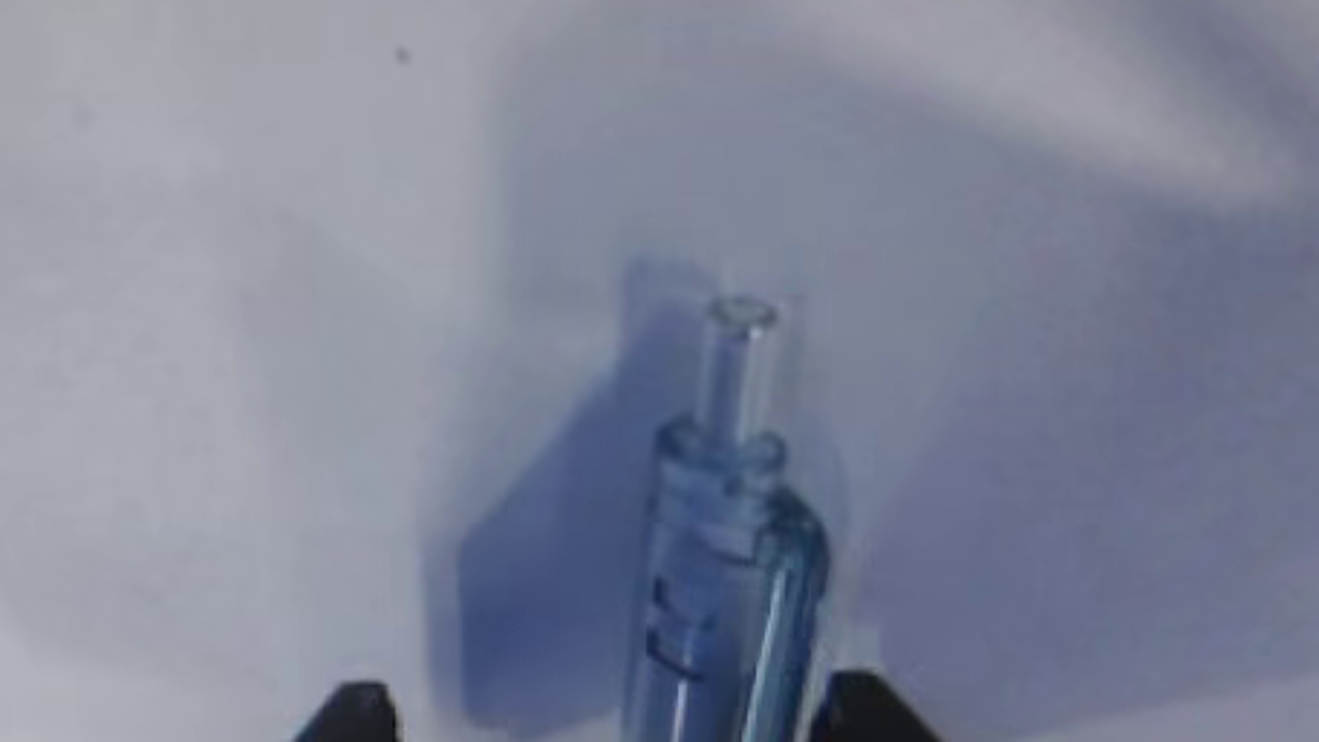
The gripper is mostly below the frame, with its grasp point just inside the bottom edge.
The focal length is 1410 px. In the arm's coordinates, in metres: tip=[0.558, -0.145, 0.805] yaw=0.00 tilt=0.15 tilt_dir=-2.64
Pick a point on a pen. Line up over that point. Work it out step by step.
Pen: at (702, 740)
Spot straight below the gripper: (602, 654)
Offset right in the picture ≈ 0.010 m
Offset up in the picture ≈ -0.002 m
Picture right, in the arm's axes = (cos(yaw), sin(yaw)) = (cos(0.00), sin(0.00)) = (1.000, 0.000)
Picture up, in the arm's axes = (-sin(yaw), cos(yaw)) = (0.000, 1.000)
Move = offset right × picture right + offset up × picture up = 0.010 × (1.000, 0.000) + (-0.002) × (0.000, 1.000) = (0.010, -0.002) m
Target = tip + move = (0.558, -0.145) + (0.010, -0.002) = (0.568, -0.147) m
Distance to move = √(0.010² + (-0.002)²) = 0.010 m
Lined up to begin with (within 0.02 m)? 0.010 < 0.02, so yes
